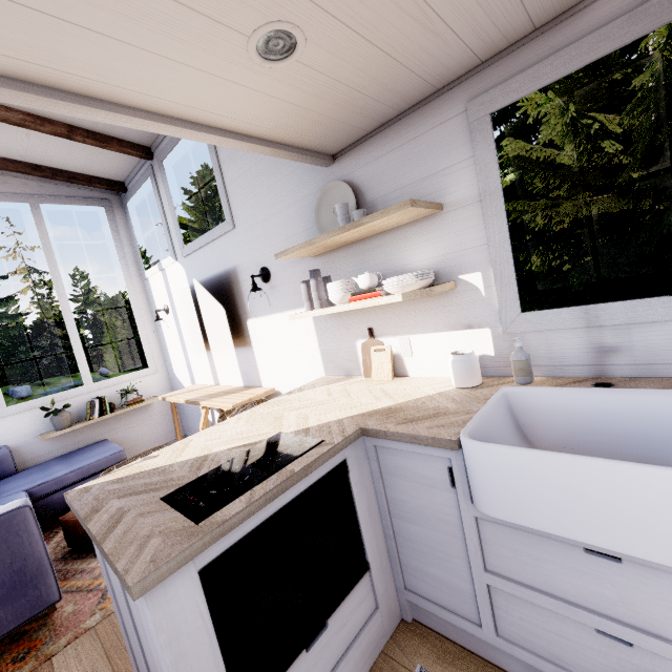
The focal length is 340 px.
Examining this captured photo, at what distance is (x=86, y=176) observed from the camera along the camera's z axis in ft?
13.9

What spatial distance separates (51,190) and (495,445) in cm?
562

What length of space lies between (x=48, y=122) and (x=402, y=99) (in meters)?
3.50

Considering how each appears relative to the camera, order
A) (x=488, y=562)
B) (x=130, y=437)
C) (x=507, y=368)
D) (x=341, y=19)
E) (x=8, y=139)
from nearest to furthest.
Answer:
(x=341, y=19)
(x=488, y=562)
(x=507, y=368)
(x=8, y=139)
(x=130, y=437)

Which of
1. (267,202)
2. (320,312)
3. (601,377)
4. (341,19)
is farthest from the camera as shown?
(267,202)

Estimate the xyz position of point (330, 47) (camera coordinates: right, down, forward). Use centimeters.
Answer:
(-2, -109, 127)

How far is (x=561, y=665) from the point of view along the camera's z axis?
122cm

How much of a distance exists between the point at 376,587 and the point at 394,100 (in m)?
2.41

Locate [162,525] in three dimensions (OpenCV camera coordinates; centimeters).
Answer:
(-57, 63, 111)

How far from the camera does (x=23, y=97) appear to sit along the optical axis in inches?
44.9

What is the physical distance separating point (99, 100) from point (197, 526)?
1584 millimetres

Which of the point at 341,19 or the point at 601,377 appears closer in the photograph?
the point at 341,19

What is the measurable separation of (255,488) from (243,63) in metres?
1.58

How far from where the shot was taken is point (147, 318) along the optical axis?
493 centimetres

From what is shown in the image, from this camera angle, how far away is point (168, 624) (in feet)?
3.09

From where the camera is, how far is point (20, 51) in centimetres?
102

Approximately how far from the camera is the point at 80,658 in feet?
6.17

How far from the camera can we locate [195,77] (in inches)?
50.2

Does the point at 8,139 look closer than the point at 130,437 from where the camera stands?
Yes

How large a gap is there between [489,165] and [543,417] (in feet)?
3.98

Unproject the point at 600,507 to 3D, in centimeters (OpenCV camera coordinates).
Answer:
(76, 49, 96)

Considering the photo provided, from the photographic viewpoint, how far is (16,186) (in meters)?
4.00

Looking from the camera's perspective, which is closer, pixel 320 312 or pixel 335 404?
pixel 335 404
